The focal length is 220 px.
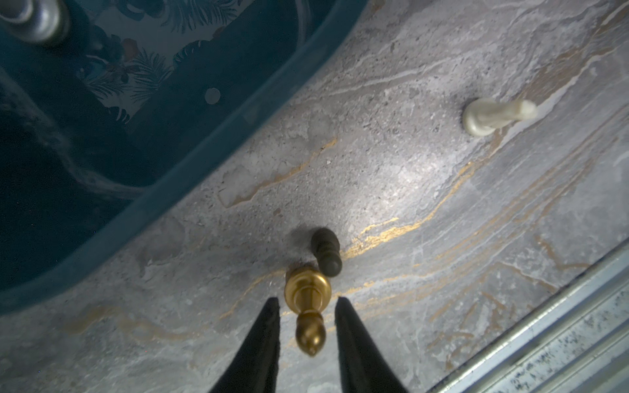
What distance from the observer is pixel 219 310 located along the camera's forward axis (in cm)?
12.3

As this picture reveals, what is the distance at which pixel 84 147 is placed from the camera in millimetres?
105

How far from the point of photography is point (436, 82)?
0.110m

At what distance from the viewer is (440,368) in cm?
13.6

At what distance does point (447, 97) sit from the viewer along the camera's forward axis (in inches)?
4.40

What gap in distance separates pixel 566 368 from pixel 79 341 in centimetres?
28.9

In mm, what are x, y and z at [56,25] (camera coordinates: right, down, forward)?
(-107, -64, 93)

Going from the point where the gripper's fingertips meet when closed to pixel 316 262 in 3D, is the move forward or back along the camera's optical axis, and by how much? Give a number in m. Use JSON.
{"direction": "forward", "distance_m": 0.027}

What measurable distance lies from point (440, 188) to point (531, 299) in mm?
89

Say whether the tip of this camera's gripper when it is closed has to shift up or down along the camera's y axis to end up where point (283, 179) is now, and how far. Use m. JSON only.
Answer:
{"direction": "up", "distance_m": 0.054}

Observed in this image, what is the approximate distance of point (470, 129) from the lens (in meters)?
0.111

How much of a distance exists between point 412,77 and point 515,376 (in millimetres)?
180

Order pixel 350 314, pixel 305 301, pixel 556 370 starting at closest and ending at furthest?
1. pixel 350 314
2. pixel 305 301
3. pixel 556 370

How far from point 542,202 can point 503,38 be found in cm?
8.5

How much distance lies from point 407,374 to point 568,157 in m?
0.148

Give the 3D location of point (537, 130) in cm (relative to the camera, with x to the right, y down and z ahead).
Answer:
(12.1, -2.8, 11.6)

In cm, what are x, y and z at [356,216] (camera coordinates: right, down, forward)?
(2.5, 1.5, 11.9)

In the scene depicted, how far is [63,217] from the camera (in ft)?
0.285

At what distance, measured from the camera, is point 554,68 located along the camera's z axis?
0.366ft

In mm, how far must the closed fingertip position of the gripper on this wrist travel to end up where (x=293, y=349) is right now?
53

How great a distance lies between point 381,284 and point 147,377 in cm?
14.4

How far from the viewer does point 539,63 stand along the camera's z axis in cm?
11.1

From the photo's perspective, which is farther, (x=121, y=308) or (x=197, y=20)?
(x=121, y=308)

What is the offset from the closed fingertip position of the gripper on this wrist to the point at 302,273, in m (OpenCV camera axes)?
(-0.004, -0.009, 0.017)

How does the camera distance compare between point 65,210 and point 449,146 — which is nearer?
point 65,210

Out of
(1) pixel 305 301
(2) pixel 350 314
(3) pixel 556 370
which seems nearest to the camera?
(2) pixel 350 314

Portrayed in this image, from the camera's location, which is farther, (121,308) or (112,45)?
(121,308)
